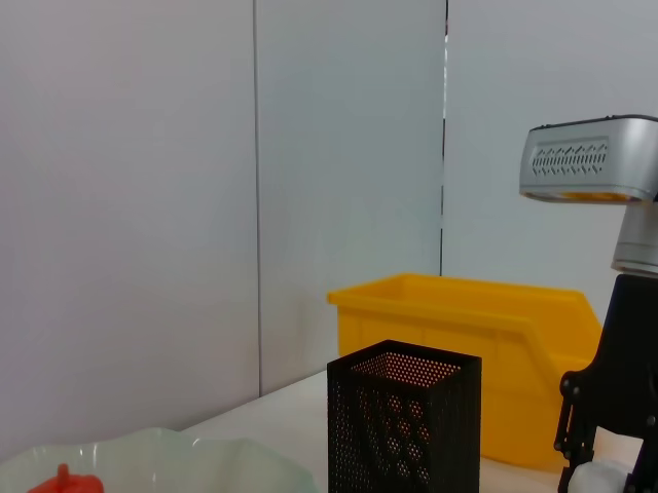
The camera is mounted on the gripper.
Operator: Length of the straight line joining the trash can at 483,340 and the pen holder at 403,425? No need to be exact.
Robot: 15 cm.
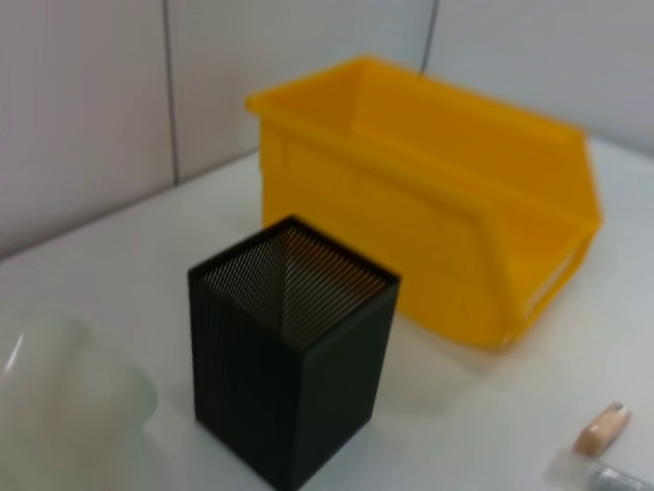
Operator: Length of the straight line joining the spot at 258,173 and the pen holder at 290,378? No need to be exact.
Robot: 34 cm.
